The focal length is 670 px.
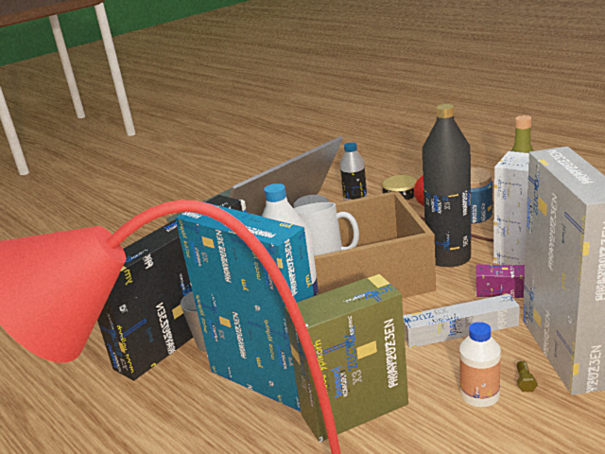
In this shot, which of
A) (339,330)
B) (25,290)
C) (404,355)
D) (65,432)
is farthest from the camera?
(65,432)

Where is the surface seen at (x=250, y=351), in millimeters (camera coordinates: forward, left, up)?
(1018, 78, -188)

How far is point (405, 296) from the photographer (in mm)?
1239

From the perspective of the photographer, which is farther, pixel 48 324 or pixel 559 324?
pixel 559 324

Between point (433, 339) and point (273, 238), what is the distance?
14.81 inches

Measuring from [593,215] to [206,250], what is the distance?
20.48 inches

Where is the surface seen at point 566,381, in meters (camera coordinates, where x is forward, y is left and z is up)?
(0.981, -0.385, -0.225)

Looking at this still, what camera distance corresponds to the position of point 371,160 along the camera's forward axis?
1838mm

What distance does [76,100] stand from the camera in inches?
98.92

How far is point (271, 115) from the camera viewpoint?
228.8 cm

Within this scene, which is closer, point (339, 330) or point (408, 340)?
point (339, 330)

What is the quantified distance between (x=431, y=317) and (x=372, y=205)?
12.68 inches

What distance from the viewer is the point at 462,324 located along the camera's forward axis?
1.106m

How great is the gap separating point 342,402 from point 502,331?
1.110 feet

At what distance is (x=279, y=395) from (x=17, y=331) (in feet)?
1.773

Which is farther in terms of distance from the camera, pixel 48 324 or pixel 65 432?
pixel 65 432

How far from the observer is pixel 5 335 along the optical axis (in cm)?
129.2

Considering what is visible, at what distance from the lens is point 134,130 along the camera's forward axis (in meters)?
2.334

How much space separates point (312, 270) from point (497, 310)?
323mm

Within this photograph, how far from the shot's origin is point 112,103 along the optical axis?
2.674 m

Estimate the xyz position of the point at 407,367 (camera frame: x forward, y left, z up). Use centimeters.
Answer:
(106.9, -16.7, -22.3)

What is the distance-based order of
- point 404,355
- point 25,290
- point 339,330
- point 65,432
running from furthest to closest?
point 65,432 > point 404,355 > point 339,330 > point 25,290

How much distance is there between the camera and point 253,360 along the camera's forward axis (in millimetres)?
1024
